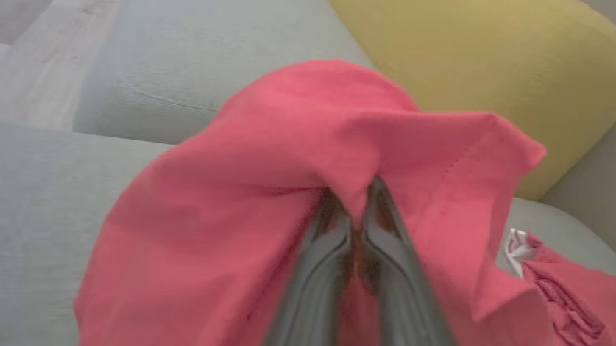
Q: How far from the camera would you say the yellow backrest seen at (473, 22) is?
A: approximately 66 centimetres
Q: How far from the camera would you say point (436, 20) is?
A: approximately 76 centimetres
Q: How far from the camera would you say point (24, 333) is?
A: approximately 22 centimetres
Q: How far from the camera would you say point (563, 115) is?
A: approximately 59 centimetres
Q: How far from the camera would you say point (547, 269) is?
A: approximately 35 centimetres
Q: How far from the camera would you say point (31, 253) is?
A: approximately 25 centimetres
